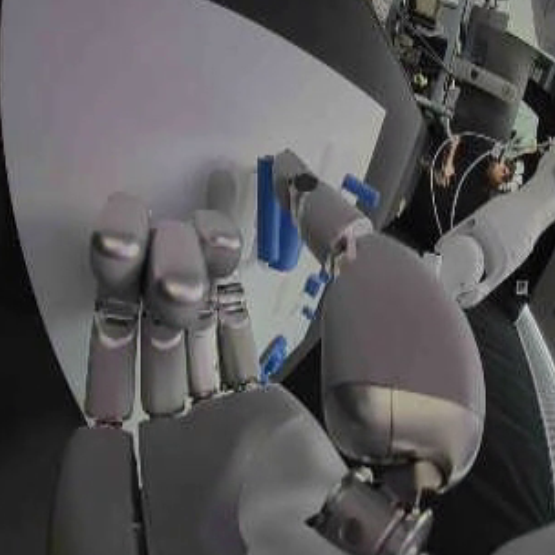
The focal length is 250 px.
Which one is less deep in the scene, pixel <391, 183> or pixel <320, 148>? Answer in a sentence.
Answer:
For pixel <391, 183> versus pixel <320, 148>, closer to the camera is pixel <320, 148>.
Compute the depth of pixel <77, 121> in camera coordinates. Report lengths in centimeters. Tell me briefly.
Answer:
The depth of pixel <77, 121> is 6.5 cm.
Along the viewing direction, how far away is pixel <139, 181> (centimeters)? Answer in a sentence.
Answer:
Relative to the camera, pixel <139, 181> sits at a depth of 10.0 cm.
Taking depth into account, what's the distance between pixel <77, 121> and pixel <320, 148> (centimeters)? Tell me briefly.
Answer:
Pixel <77, 121> and pixel <320, 148> sit about 18.9 cm from each other.
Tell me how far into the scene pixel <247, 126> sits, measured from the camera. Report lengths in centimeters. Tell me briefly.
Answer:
The depth at pixel <247, 126> is 13.4 cm.
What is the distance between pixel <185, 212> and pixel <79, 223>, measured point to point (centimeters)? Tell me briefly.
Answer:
From pixel <185, 212> to pixel <79, 223> it is 5.8 cm.
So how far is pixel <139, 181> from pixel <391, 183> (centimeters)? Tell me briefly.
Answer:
From pixel <139, 181> to pixel <391, 183> it is 59.1 cm.
